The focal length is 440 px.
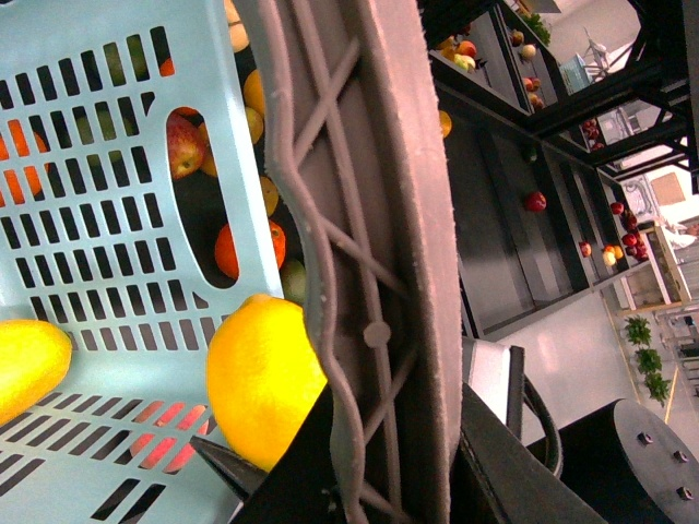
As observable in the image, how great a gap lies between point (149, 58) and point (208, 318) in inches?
6.10

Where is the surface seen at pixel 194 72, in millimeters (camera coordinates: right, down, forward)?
(-83, -105, 234)

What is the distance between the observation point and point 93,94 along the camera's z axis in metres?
0.26

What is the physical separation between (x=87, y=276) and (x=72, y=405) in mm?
84

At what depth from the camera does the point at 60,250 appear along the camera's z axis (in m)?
0.29

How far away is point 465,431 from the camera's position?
7.2 centimetres

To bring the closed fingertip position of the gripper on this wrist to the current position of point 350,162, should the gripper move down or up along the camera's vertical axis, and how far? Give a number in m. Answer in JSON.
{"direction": "up", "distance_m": 0.037}

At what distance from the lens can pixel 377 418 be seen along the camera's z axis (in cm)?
6.4

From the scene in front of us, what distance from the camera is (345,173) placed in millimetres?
63

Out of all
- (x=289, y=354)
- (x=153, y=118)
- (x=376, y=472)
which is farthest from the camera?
(x=153, y=118)

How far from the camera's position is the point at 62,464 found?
0.772ft

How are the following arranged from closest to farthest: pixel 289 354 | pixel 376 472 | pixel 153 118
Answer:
pixel 376 472
pixel 289 354
pixel 153 118

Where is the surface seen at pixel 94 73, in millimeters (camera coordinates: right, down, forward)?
(-150, -114, 255)

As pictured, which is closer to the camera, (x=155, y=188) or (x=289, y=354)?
(x=289, y=354)

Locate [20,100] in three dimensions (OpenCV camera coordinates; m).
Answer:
(-0.193, -0.097, 0.254)

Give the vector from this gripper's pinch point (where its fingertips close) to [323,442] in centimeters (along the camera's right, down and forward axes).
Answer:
(-1.3, 0.7, -3.1)

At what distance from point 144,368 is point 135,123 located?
158 millimetres

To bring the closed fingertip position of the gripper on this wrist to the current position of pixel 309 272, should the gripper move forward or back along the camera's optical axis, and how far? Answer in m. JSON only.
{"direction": "back", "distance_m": 0.036}

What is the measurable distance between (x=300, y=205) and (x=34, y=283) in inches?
12.53

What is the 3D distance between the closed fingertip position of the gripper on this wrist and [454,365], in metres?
0.04

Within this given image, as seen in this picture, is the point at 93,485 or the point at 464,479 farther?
the point at 93,485

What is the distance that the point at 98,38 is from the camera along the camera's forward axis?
24.4 centimetres

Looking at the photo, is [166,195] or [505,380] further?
[166,195]

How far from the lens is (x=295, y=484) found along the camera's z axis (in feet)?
0.20

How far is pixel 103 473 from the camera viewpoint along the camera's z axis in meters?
0.23

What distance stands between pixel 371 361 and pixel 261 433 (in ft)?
0.41
